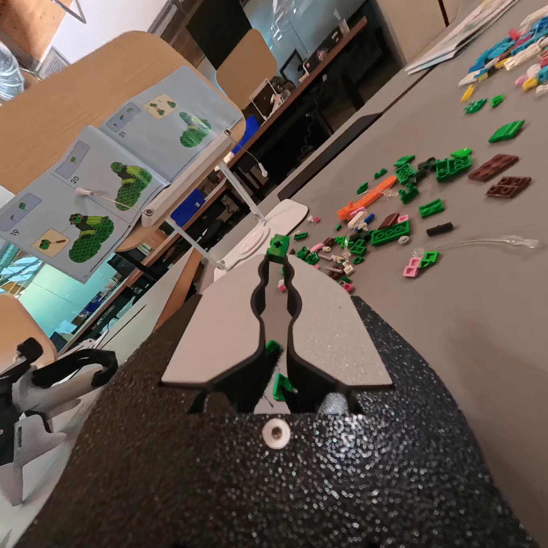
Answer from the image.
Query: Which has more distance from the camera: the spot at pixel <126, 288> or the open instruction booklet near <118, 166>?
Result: the spot at pixel <126, 288>
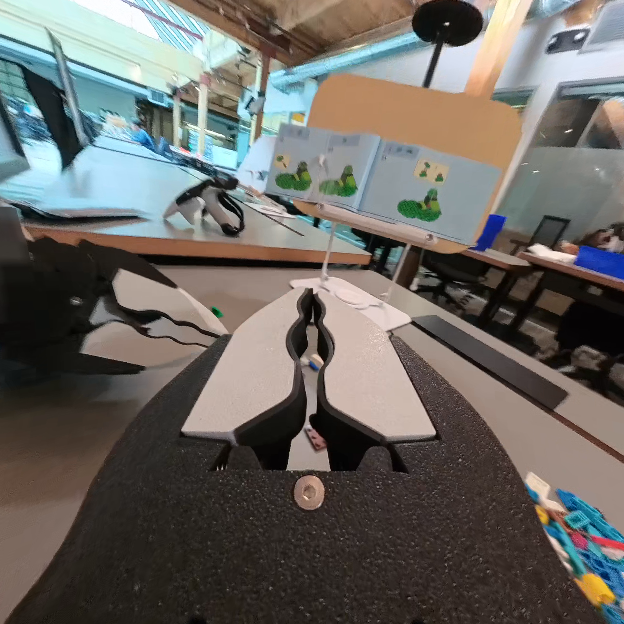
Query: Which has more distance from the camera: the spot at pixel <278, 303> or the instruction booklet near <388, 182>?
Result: the instruction booklet near <388, 182>
